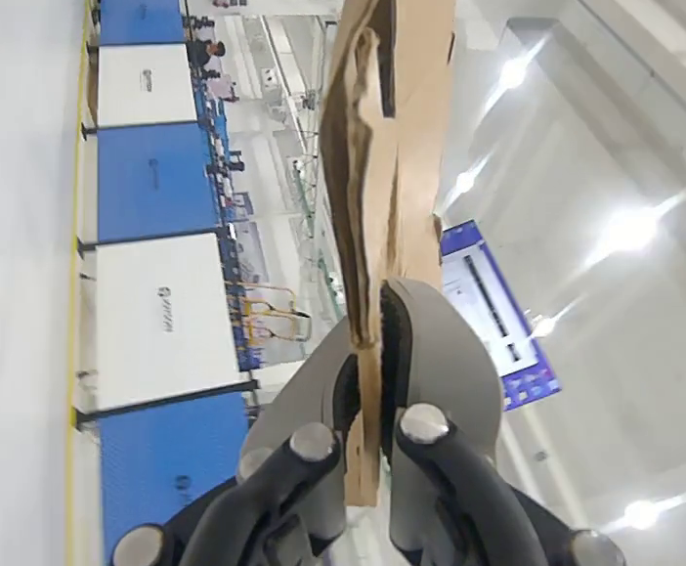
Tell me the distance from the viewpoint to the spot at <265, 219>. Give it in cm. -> 525.0 cm.
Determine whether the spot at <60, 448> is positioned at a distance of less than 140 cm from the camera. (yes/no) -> No.
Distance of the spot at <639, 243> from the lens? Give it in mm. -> 4163 mm.
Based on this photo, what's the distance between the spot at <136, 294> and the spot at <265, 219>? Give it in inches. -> 71.2 in.
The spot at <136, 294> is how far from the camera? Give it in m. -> 3.863 m.
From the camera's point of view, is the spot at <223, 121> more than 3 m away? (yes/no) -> Yes.
